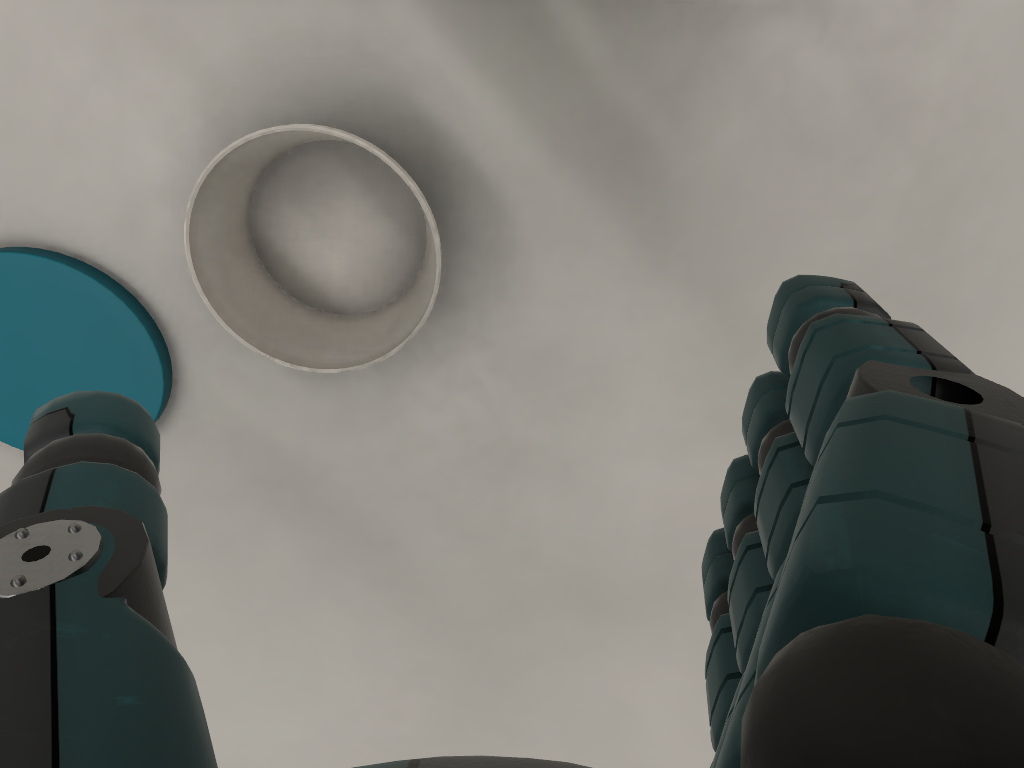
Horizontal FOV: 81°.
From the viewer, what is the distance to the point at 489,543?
0.372 m

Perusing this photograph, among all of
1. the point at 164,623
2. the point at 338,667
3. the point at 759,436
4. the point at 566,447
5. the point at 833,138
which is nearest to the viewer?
the point at 164,623

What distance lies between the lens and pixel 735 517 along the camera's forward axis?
16.9cm

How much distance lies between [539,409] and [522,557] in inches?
4.18

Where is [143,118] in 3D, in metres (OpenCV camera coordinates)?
(-0.157, -0.113, 0.256)

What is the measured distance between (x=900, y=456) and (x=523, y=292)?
241mm

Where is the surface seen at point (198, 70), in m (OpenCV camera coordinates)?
(-0.130, -0.130, 0.250)

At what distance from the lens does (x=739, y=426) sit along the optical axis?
34.7cm

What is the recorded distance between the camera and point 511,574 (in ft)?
1.261

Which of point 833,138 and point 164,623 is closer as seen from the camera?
point 164,623

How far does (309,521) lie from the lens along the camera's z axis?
35.5 cm

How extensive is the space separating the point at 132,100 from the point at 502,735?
0.461 m

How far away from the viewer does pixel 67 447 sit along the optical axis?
13.3cm

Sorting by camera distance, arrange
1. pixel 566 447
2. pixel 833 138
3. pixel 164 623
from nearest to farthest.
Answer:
pixel 164 623 < pixel 833 138 < pixel 566 447

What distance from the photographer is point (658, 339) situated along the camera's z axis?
0.319 metres

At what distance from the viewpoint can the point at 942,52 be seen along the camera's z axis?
0.267 meters

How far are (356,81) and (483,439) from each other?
0.187m

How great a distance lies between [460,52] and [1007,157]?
0.265 meters

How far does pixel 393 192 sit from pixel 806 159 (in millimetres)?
194

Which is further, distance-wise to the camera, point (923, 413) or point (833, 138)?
point (833, 138)

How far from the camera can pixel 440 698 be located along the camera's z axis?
1.415ft

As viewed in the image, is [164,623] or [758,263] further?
[758,263]

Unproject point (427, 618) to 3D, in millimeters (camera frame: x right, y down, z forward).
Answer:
(-56, 155, 396)
